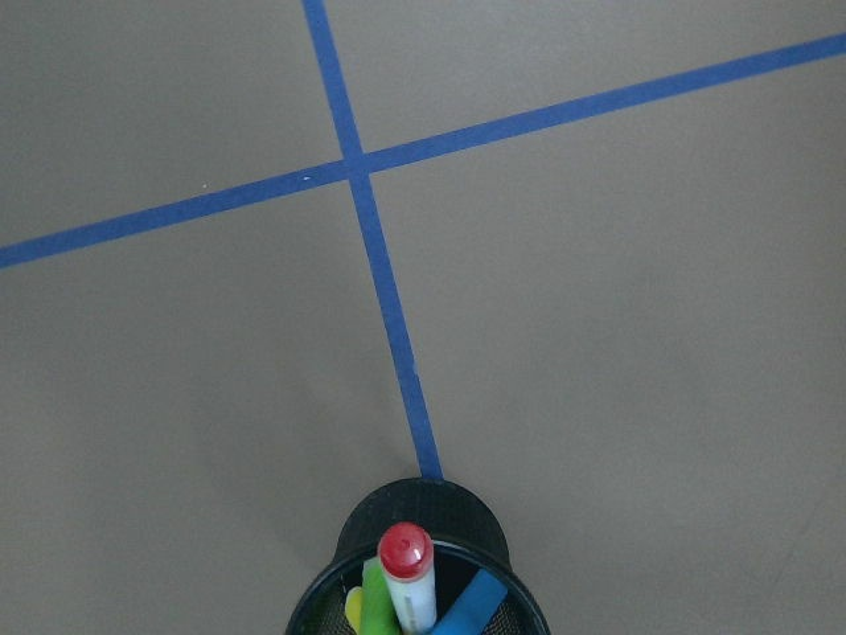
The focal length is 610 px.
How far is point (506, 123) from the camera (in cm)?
29.8
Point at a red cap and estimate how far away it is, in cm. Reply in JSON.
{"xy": [406, 549], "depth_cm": 16.9}
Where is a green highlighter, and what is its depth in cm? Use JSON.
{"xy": [377, 609], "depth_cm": 23.5}
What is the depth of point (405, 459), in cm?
29.4
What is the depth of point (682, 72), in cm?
29.9
